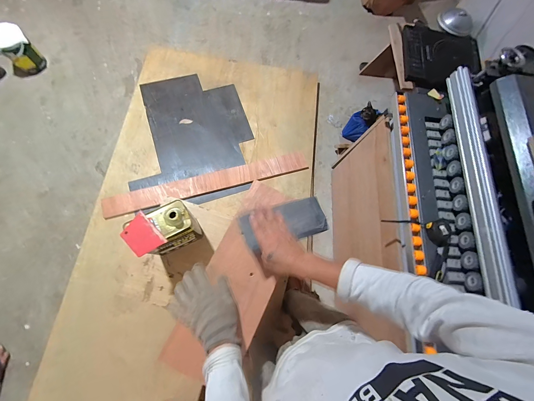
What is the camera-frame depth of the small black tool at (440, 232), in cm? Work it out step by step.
Opposite edges: (435, 220), (443, 246)
Actual span parallel to the image plane: about 8.8 cm
Span in pixels = sqrt((443 - 435)^2 + (246 - 220)^2) = 27 px
Focal length: about 240 px
Depth = focal length * actual span / span in pixels = 240 * 8.8 / 27 = 78.2 cm
